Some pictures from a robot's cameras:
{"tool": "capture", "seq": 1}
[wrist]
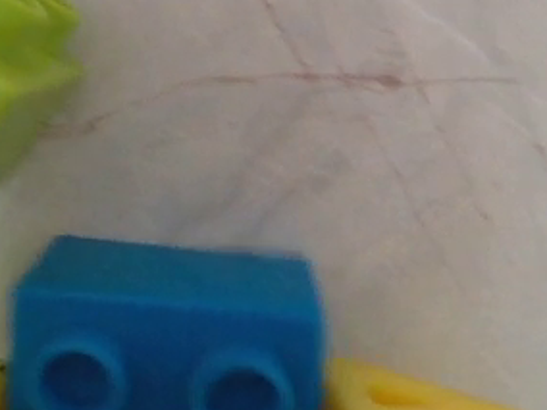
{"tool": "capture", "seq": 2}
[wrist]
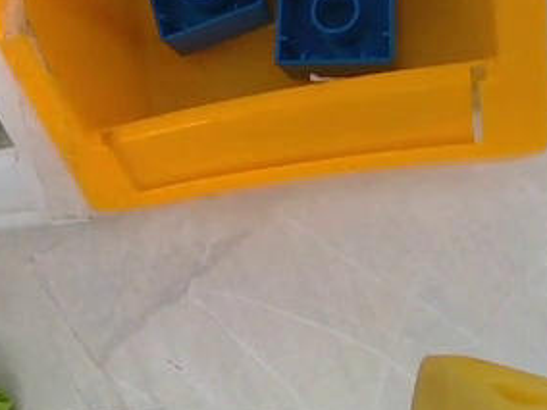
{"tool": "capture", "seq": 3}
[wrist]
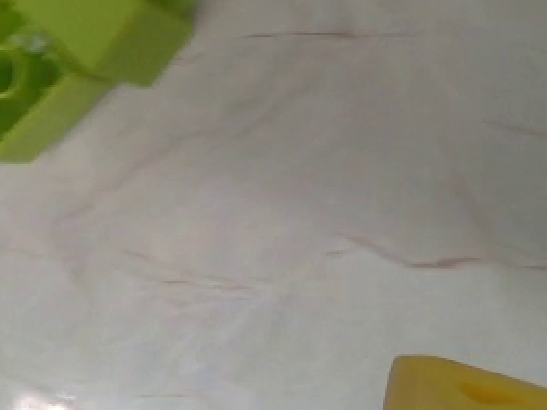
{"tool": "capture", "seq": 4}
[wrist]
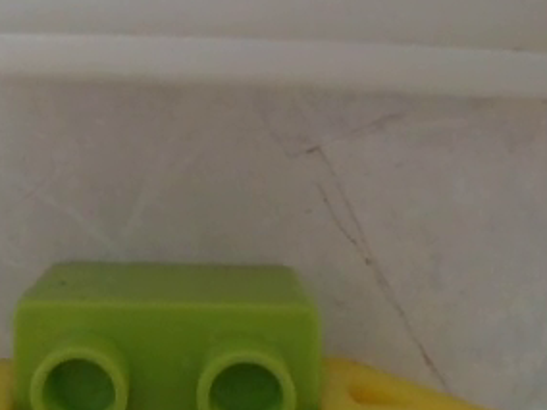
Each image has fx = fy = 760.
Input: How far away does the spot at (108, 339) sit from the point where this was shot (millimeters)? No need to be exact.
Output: About 78 millimeters.
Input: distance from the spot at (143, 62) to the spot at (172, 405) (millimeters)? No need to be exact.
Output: About 37 millimeters.
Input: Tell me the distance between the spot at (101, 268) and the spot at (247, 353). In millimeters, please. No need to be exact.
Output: About 25 millimeters.
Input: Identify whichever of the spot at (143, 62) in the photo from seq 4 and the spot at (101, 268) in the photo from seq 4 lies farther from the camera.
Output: The spot at (101, 268) in the photo from seq 4.
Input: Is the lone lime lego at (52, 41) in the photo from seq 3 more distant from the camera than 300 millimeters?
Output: No.
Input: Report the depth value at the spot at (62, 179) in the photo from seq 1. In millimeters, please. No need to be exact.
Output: About 92 millimeters.
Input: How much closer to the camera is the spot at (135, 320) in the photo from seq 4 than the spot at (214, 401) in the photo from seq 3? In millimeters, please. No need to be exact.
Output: 106 millimeters.
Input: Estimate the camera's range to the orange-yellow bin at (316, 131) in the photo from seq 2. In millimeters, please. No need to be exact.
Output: About 192 millimeters.
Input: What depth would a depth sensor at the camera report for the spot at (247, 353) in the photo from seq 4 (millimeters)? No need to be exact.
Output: About 76 millimeters.
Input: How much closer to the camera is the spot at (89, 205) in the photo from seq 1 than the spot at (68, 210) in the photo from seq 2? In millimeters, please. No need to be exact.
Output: 120 millimeters.
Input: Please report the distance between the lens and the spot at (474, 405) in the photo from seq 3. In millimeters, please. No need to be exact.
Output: About 82 millimeters.
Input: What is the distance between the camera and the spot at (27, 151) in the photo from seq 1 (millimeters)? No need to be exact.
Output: About 90 millimeters.
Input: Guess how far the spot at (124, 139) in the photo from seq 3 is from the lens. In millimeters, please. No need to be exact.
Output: About 188 millimeters.
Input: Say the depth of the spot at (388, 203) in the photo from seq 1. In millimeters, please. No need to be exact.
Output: About 94 millimeters.
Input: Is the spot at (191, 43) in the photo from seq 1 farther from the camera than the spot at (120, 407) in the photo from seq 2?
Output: No.
